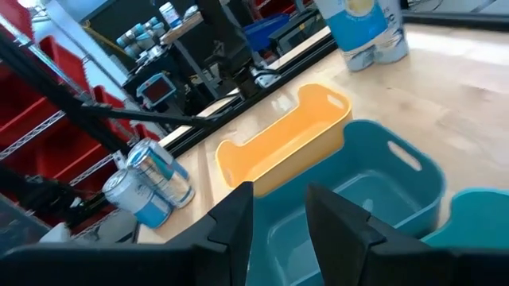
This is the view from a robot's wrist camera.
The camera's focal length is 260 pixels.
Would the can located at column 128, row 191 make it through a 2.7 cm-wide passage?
no
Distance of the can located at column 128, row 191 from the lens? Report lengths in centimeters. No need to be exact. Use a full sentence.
In camera coordinates, the can located at column 128, row 191 has a depth of 45 cm.
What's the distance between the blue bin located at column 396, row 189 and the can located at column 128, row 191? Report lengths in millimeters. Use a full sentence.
The can located at column 128, row 191 lies at a distance from the blue bin located at column 396, row 189 of about 416 mm.
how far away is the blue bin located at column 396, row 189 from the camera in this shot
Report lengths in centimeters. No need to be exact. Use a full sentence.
The z-distance from the camera to the blue bin located at column 396, row 189 is 30 cm.
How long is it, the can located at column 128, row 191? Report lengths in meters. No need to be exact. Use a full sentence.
The span of the can located at column 128, row 191 along its longest direction is 0.13 m.
